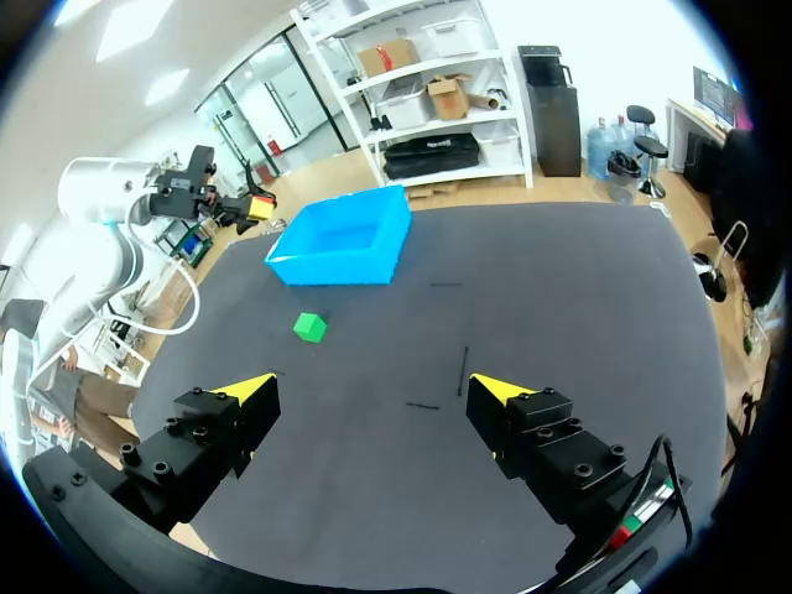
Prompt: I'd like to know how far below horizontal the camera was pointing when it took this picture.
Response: 47 degrees

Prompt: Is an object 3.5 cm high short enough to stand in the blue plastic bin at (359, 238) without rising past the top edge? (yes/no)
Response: yes

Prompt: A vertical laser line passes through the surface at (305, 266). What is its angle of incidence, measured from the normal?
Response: 87 degrees

